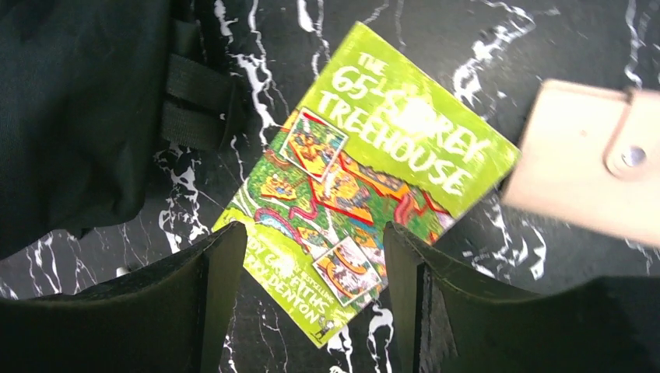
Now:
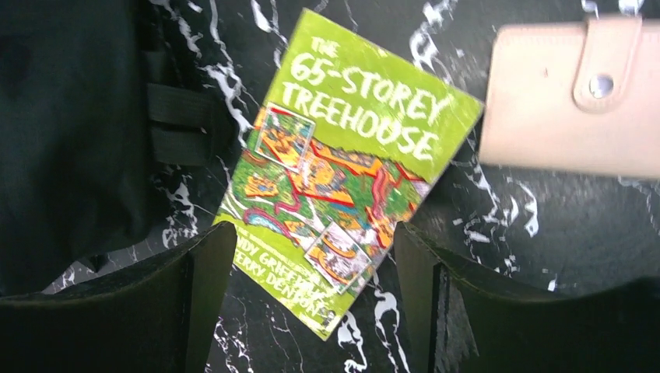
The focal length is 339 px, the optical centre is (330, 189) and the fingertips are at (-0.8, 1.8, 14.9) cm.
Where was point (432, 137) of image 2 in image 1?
[465, 174]
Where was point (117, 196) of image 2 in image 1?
[113, 167]
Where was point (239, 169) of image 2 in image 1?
[258, 167]
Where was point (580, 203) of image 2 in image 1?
[586, 256]
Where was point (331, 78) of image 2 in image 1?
[373, 96]
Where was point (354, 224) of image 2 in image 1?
[370, 242]
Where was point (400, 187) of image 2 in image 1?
[423, 216]
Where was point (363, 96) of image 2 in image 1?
[403, 121]
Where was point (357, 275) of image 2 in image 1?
[364, 291]
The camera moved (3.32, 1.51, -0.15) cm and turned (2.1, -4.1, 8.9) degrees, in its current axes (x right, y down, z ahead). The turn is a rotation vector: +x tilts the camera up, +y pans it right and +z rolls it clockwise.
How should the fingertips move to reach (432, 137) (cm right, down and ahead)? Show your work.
Same point in image 1: (465, 174)
Lens distortion: small
With the camera's turn undone = (465, 174) rotated by (-2.1, 4.1, -8.9) degrees = (490, 163)
Disparity in x = 490 - 432 = 58 px
Pixels from centre = 490 - 330 = 160 px
Depth = (focal length · move right - pixels from centre · move ahead) / disparity = (339 · 3.32 - 160 · (-0.15)) / 58 = (1125.48 - (-24)) / 58 = 1149.48 / 58 = 19.8 cm
Right of the camera = (x - centre x) · depth / focal length = (432 - 330) · 19.8 / 339 = 6.0 cm
Down from the camera = (y - centre y) · depth / focal length = (137 - 189) · 19.8 / 339 = -3.0 cm
From the fingertips = (right, down, depth) - fingertips = (6.0, -3.0, 19.8) - (-0.8, 1.8, 14.9) = (6.8, -4.8, 4.9) cm
Between the fingers? no
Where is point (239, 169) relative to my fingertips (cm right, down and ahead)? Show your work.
Same point in image 1: (258, 167)
Lens distortion: small
With the camera's turn undone = (258, 167) rotated by (-2.1, 4.1, -8.9) degrees = (281, 189)
Disparity in x = 281 - 239 = 42 px
Pixels from centre = 281 - 330 = -49 px
Depth = (focal length · move right - pixels from centre · move ahead) / disparity = (339 · 3.32 - (-49) · (-0.15)) / 42 = (1125.48 - 7.35) / 42 = 1118.13 / 42 = 26.6 cm
Right of the camera = (x - centre x) · depth / focal length = (239 - 330) · 26.6 / 339 = -7.1 cm
Down from the camera = (y - centre y) · depth / focal length = (169 - 189) · 26.6 / 339 = -1.6 cm
From the fingertips = (right, down, depth) - fingertips = (-7.1, -1.6, 26.6) - (-0.8, 1.8, 14.9) = (-6.3, -3.4, 11.7) cm
Between the fingers? no
